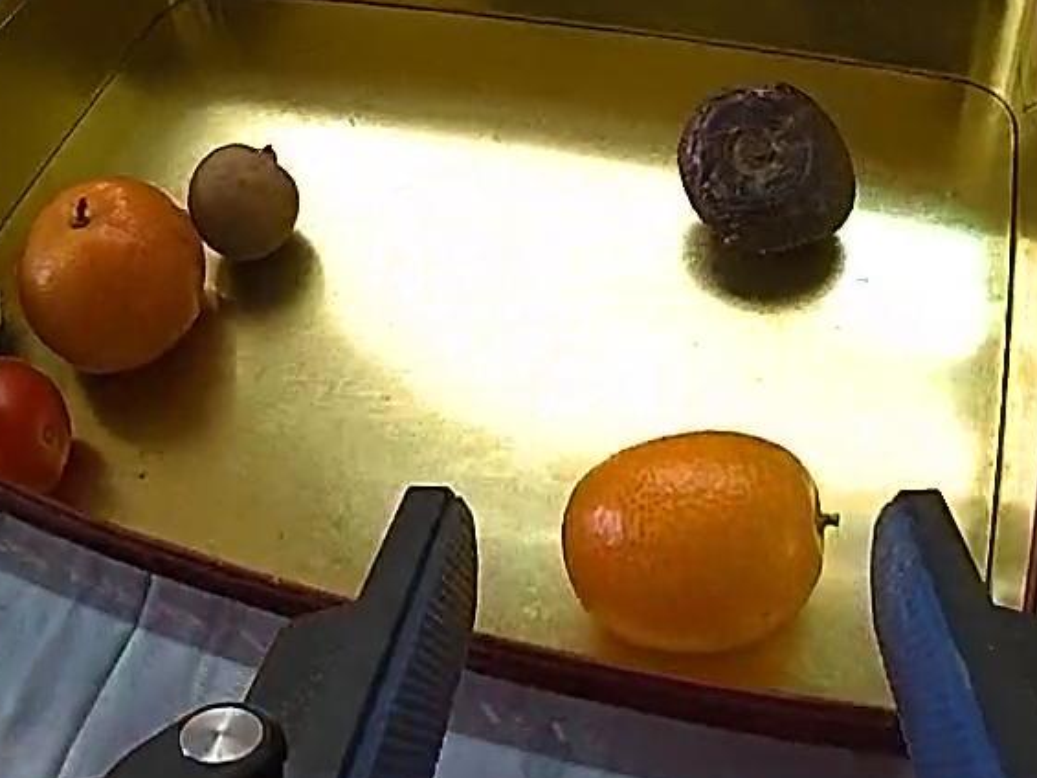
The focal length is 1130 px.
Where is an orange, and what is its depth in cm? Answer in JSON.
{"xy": [692, 544], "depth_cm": 16.4}
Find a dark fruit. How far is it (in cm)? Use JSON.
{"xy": [764, 164], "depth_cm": 22.8}
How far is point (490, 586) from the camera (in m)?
0.191
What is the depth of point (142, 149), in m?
0.266
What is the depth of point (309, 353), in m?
0.225
